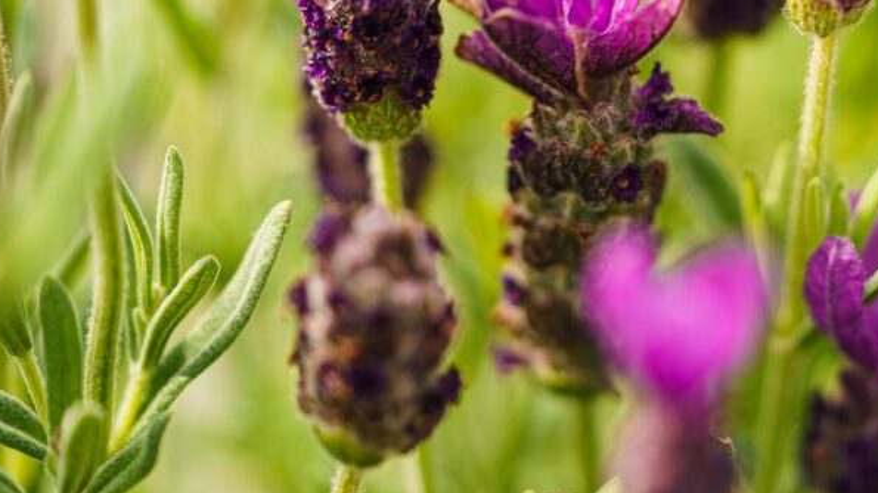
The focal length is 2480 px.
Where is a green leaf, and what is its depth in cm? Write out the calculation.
Pixel: (223, 313)
Opposite edges: (155, 412), (291, 204)
Size in the image = sqrt((291 - 155)^2 + (412 - 204)^2) = 249 px
Real size: about 2.1 cm
Distance from the camera = focal length * real size / size in the image = 2480 * 2.1 / 249 = 20.9 cm
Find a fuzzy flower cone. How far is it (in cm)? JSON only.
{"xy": [573, 105], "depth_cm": 21.2}
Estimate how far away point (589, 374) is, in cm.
23.2
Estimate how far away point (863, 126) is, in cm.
31.0
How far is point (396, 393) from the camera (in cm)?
19.1
